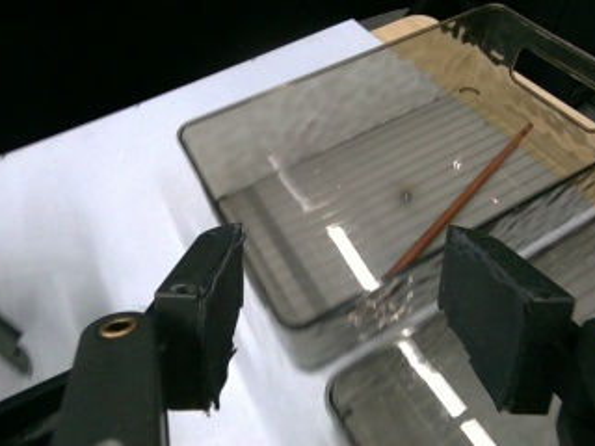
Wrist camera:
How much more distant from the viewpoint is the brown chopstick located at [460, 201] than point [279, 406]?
6.1 cm
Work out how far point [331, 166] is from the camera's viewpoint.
32.3 cm
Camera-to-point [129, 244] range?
30.0 cm
